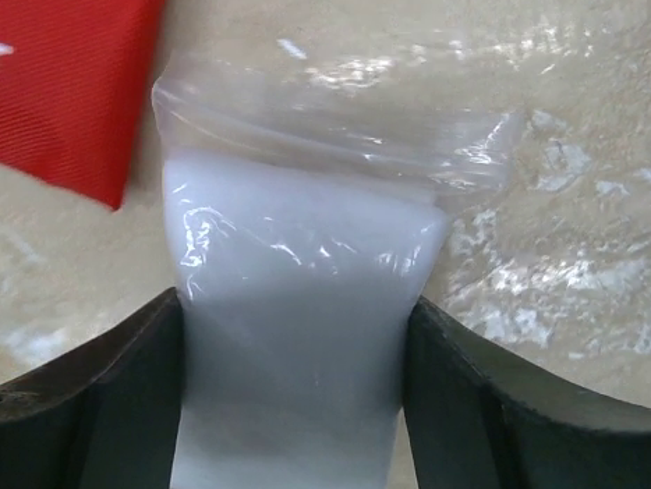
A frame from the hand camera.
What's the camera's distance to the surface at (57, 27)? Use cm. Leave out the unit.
14.4
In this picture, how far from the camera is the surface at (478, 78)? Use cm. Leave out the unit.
16.4
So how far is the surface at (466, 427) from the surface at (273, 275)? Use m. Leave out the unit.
0.055
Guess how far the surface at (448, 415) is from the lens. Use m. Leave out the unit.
0.099
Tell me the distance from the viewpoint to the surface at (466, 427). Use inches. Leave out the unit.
3.5
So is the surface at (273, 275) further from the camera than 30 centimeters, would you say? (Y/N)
N.
